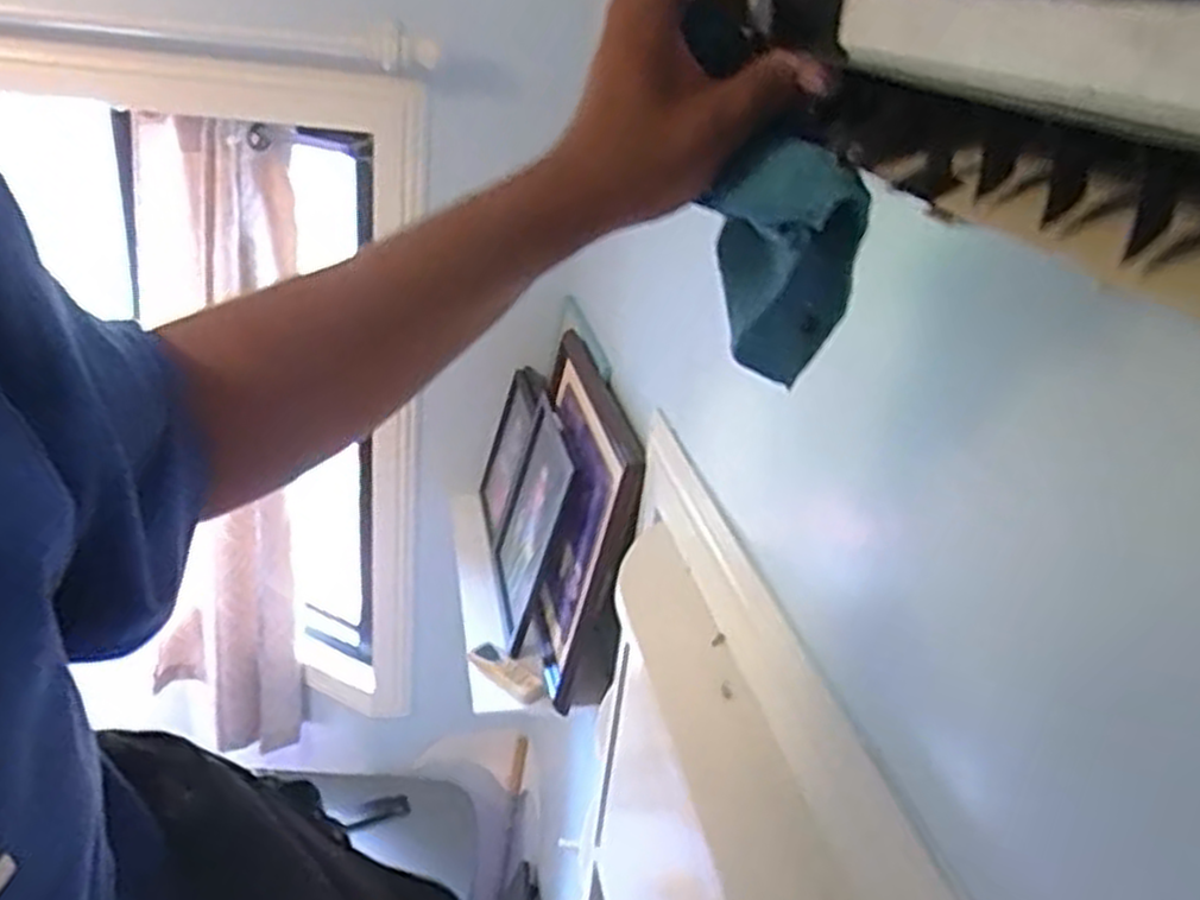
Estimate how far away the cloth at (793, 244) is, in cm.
43.4
